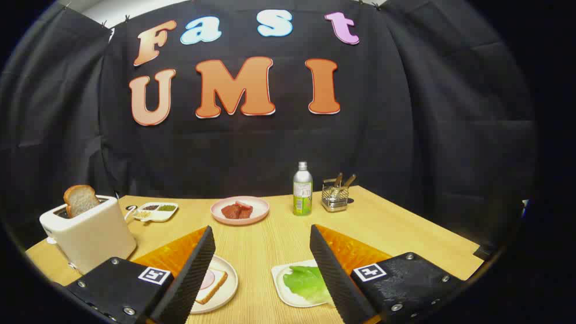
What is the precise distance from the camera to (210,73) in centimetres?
75.0

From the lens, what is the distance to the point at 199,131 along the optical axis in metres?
0.813

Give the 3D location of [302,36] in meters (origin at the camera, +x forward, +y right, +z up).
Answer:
(0.762, 0.101, 0.725)

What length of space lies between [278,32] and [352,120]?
0.638 m

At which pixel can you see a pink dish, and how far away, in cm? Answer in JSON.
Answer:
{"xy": [240, 210], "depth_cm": 59.5}

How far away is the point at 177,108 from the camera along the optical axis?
77.8 centimetres

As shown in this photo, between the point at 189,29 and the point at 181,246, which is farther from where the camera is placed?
the point at 189,29

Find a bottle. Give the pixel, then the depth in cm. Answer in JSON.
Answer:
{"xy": [302, 189], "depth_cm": 58.1}

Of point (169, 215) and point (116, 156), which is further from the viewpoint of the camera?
point (116, 156)

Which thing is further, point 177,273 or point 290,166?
point 290,166

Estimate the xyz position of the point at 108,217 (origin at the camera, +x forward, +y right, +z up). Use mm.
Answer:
(231, -345, -138)

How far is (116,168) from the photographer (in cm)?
79.0

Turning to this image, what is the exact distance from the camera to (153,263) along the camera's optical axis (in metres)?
0.071

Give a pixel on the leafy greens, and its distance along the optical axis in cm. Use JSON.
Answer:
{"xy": [307, 281], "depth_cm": 28.0}

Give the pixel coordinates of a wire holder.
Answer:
[334,196]

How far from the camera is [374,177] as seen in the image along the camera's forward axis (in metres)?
0.934

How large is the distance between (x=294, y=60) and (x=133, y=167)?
110.3 cm

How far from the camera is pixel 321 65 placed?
0.804 metres

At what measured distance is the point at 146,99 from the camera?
2.465 feet

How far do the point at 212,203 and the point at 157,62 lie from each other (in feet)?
2.987

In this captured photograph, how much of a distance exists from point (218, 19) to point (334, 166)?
1.097 metres

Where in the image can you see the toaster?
[87, 237]

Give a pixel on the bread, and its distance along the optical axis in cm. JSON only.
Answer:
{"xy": [210, 290], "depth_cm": 22.9}
